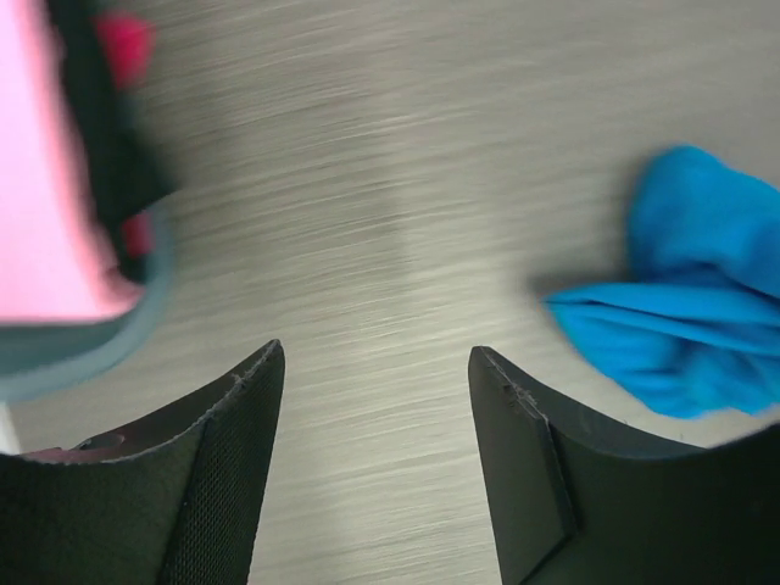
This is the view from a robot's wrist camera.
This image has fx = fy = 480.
**Question:** Sideways, where's the cloth at (686, 335) compared to the fingertips (m)?
**Answer:** right: 0.195

**Question:** how far forward along the approach axis is the cloth at (686, 335) relative to the finger tips
Measure in m. Leave out the unit.
**Answer:** 0.093

